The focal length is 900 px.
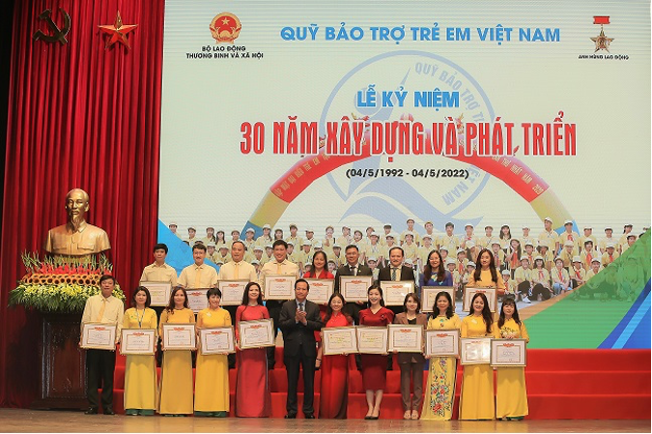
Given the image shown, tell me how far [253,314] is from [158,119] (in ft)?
10.9

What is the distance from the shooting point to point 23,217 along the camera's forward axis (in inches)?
436

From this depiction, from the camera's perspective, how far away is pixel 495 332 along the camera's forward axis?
892cm

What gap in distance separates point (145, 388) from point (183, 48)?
14.4 feet

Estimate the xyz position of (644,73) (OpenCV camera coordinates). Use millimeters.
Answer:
(3933, -1764, 11148)

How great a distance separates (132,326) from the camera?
914cm

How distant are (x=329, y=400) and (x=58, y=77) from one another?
17.9 ft

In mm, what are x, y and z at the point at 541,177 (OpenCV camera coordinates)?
(2620, -482, 10992)

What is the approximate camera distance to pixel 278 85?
11195 millimetres

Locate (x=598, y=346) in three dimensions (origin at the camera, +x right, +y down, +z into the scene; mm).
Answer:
(3233, 1536, 10727)

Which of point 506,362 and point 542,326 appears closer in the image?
point 506,362

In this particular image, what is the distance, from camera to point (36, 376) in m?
10.7

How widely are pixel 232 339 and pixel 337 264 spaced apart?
2.27 meters

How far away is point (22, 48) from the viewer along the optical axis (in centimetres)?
1137

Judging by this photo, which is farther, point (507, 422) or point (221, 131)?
point (221, 131)

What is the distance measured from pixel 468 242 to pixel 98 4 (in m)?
5.50

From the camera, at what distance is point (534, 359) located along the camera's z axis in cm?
982

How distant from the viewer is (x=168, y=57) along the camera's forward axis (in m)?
11.3

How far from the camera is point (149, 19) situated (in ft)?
37.3

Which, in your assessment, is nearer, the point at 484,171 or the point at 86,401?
the point at 86,401

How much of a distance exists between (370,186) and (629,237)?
3171 mm
